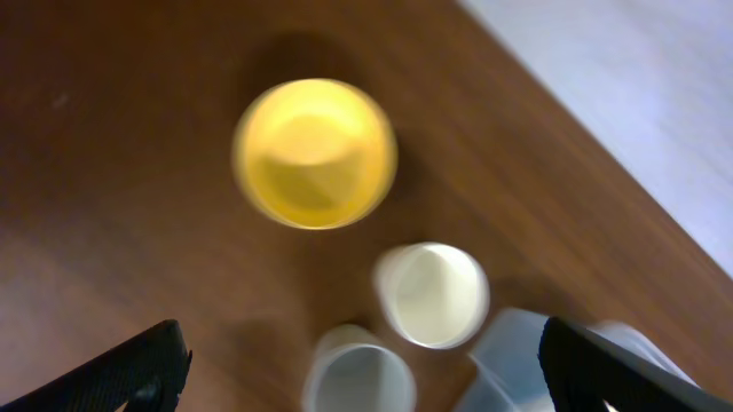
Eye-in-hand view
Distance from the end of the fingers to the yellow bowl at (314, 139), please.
It measures 26.5 centimeters.

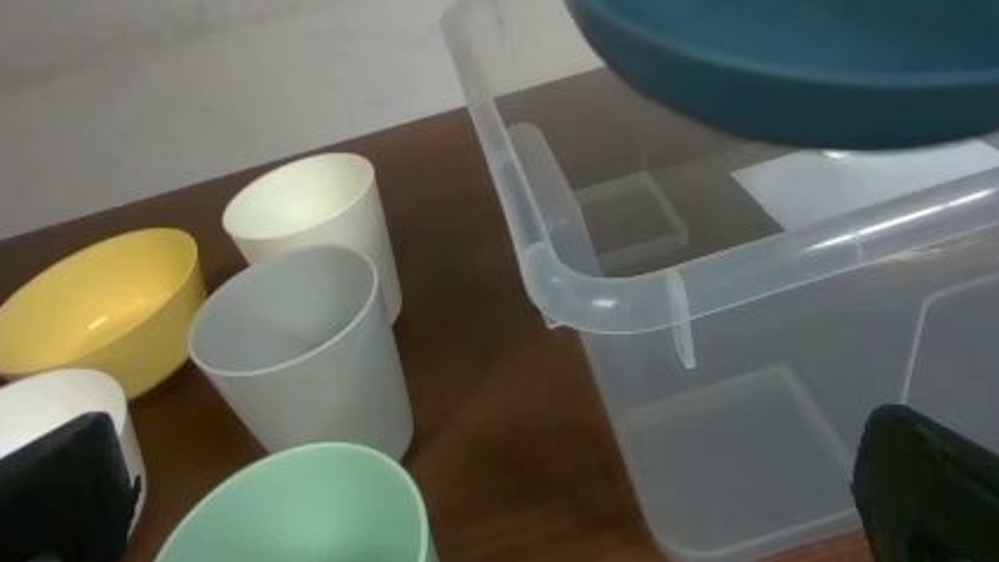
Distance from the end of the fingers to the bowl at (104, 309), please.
It measures 44.2 centimeters.

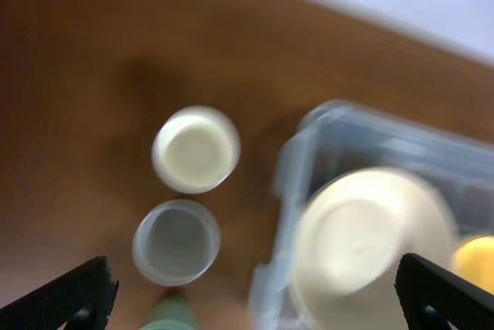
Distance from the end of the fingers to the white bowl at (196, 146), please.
It measures 28.5 centimeters.

